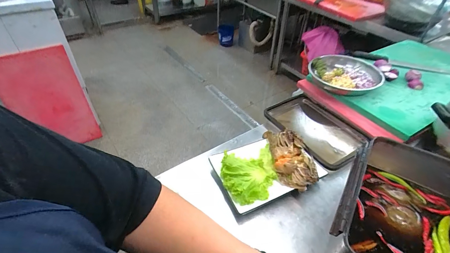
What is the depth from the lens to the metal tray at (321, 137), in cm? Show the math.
Edge pixels: (281, 101), (351, 159)
Actual size parallel to the image plane ≈ 28.6 cm
Size in pixels = √((351 − 281)² + (159 − 101)²) = 91 px
Focal length ≈ 240 px
Distance from the camera = focal length × actual size ÷ size in pixels = 240 × 28.6 ÷ 91 = 75.4 cm
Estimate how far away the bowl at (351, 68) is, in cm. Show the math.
Edge pixels: (308, 69), (385, 79)
Actual size parallel to the image plane ≈ 28.0 cm
Size in pixels = √((385 − 308)² + (79 − 69)²) = 78 px
Distance from the camera = focal length × actual size ÷ size in pixels = 240 × 28.0 ÷ 78 = 86.2 cm
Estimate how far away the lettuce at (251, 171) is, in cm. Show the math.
Edge pixels: (226, 152), (241, 205)
Actual size parallel to the image plane ≈ 13.5 cm
Size in pixels = √((241 − 226)² + (205 − 152)²) = 55 px
Distance from the camera = focal length × actual size ÷ size in pixels = 240 × 13.5 ÷ 55 = 58.9 cm
